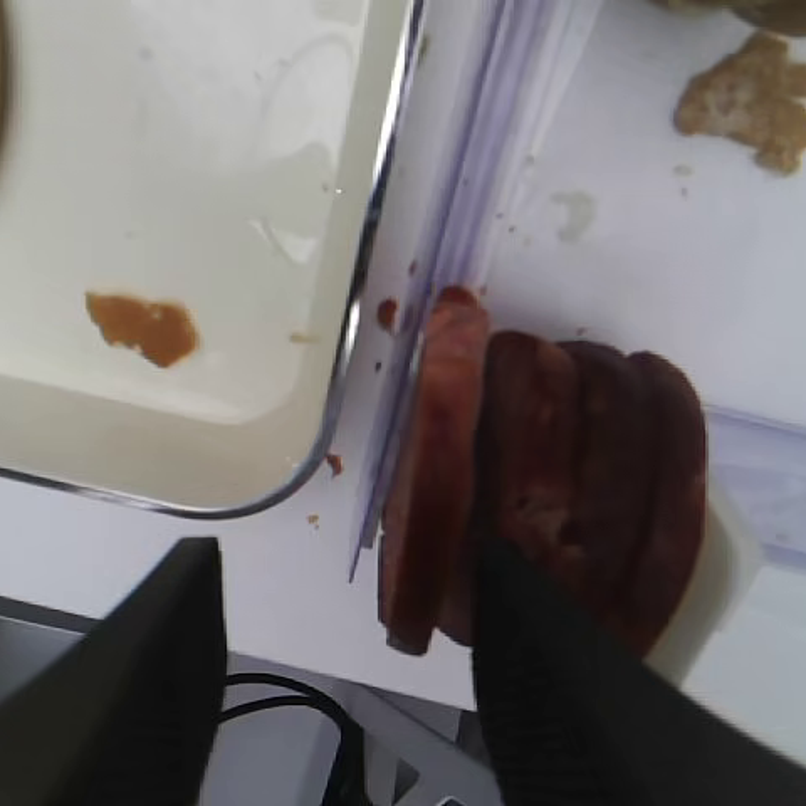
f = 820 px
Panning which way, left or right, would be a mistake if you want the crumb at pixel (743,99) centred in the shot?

left

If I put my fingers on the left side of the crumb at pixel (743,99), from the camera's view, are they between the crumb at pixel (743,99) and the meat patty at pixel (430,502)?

yes

